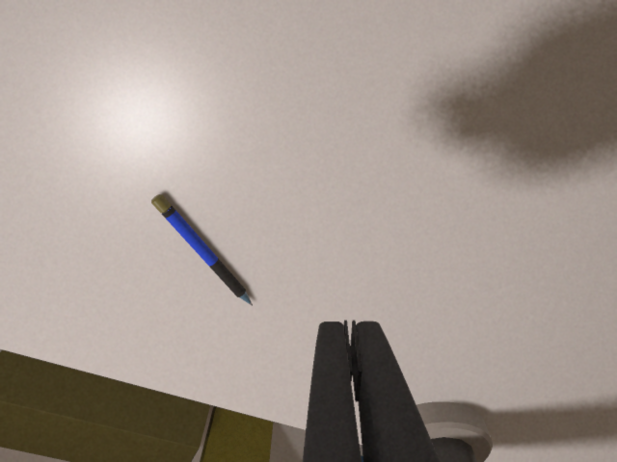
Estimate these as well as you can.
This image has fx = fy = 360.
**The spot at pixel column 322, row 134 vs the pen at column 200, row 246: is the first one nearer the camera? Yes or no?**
yes

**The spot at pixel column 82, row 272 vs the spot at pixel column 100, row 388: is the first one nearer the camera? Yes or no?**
yes

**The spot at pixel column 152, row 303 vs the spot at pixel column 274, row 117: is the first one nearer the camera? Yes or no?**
no

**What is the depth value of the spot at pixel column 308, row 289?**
23.0 centimeters

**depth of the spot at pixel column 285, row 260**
21.8 centimeters

